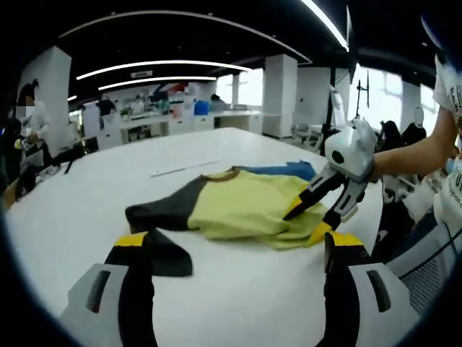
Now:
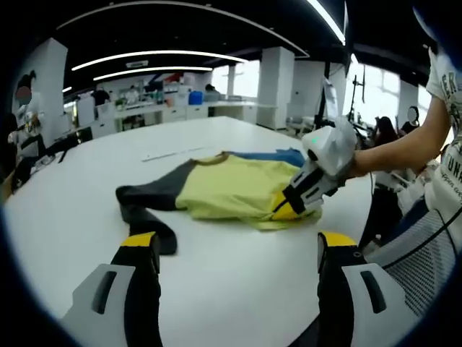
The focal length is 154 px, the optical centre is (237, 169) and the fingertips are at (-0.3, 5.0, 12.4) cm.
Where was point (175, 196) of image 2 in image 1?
[187, 215]
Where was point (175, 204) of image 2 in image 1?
[187, 225]
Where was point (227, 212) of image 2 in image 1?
[241, 231]
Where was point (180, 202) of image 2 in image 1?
[192, 222]
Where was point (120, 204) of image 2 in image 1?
[130, 224]
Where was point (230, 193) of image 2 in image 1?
[243, 211]
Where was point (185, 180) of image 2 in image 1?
[197, 198]
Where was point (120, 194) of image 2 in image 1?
[131, 215]
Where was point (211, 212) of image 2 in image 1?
[225, 232]
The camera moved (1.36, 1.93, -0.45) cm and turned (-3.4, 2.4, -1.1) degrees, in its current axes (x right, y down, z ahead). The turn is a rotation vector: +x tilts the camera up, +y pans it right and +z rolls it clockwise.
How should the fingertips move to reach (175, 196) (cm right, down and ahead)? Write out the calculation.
Match in image 1: (187, 215)
Lens distortion: small
Without the rotation = (187, 215) rotated by (3.4, -2.4, 1.1) degrees = (180, 205)
Parallax in y = 205 - 196 = 9 px, too small to triangulate
Depth by eye ≈ 29.9 cm
Right of the camera ≈ -12.9 cm
Down from the camera ≈ 5.5 cm
Offset = (right, down, depth) - fingertips = (-12.9, 5.5, 29.9) - (-0.3, 5.0, 12.4) = (-12.6, 0.5, 17.5) cm
Between the fingers? no
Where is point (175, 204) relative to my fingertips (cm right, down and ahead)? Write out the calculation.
Match in image 1: (187, 225)
Lens distortion: too large to triangulate
Depth by eye ≈ 27.7 cm
Right of the camera ≈ -12.2 cm
Down from the camera ≈ 6.9 cm
Offset = (right, down, depth) - fingertips = (-12.2, 6.9, 27.7) - (-0.3, 5.0, 12.4) = (-11.9, 1.9, 15.3) cm
Between the fingers? no
